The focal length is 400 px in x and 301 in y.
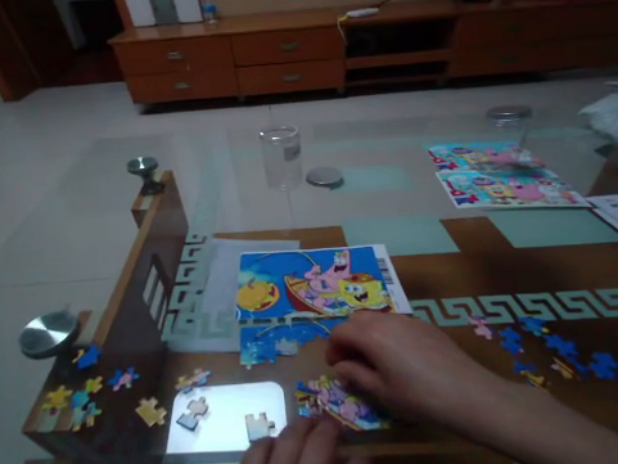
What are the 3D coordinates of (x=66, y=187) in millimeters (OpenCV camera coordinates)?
(-751, -168, 1180)

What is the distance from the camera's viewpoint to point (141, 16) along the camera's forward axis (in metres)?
1.518

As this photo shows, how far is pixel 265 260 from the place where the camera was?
18.65 inches

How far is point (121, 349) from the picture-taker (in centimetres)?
73.1

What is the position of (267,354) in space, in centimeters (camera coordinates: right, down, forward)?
(-3.8, 13.3, 39.5)

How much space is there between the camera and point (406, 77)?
5.512 ft

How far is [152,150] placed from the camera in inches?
57.21

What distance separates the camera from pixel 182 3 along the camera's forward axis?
1506mm

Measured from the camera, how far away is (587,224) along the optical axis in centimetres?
52.1

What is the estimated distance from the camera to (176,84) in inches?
60.38

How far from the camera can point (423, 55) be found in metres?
1.570
